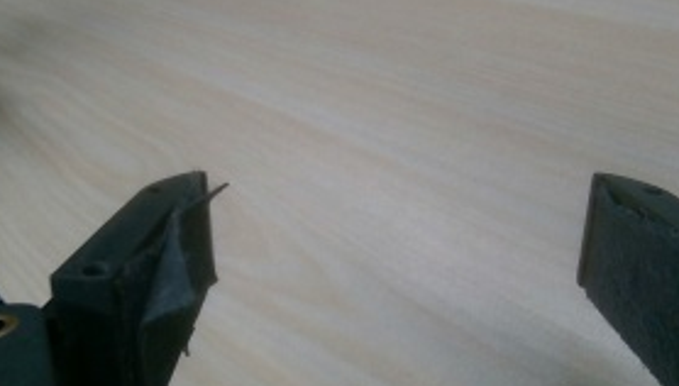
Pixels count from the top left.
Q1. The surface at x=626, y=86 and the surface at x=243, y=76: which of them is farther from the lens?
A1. the surface at x=243, y=76

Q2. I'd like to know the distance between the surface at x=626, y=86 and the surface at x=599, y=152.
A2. 26 mm

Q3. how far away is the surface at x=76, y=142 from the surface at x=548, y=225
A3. 195 mm

